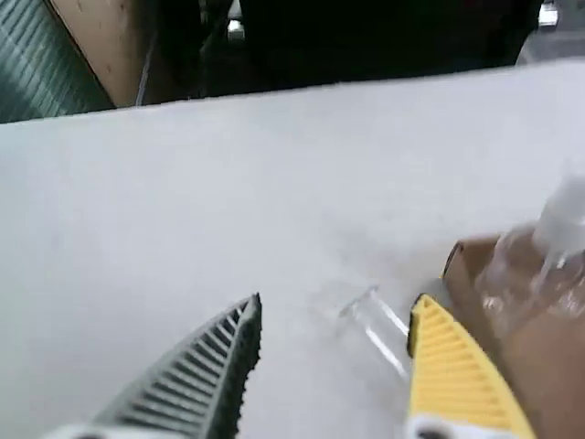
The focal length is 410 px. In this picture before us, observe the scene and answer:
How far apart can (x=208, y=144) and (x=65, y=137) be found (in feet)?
0.468

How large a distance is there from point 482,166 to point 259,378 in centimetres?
24.0

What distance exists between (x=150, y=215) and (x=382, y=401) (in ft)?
0.740

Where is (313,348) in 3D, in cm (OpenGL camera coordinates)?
(1.4, -8.5, -27.4)

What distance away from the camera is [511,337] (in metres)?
0.265

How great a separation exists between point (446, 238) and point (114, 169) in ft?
0.943

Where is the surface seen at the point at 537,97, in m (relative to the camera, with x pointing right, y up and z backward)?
(0.222, 0.112, -0.375)

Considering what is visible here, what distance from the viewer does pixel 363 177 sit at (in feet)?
1.128

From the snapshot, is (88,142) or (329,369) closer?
(329,369)

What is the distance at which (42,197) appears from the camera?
0.361m

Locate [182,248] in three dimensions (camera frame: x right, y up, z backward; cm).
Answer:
(-8.6, -2.1, -32.3)

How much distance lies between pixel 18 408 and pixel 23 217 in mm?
157

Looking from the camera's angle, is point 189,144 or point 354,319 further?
point 189,144

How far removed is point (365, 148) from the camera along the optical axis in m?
0.360

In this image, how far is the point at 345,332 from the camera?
278mm

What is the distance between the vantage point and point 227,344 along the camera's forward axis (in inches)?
3.97

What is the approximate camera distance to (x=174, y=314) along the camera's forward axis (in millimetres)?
296

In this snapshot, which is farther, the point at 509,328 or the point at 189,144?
the point at 189,144

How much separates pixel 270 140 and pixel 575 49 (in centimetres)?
135.1

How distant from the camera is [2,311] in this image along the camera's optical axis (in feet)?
1.009

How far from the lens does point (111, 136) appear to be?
1.289 feet
